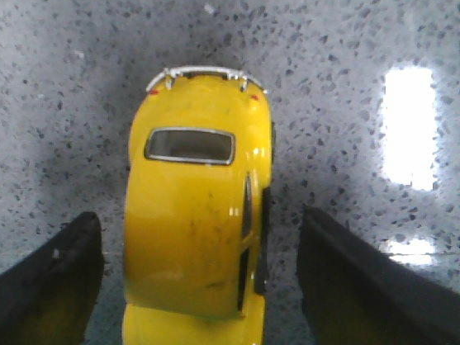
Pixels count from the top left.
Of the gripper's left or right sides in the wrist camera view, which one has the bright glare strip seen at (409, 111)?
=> right
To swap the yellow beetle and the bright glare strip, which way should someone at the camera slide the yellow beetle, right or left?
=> right
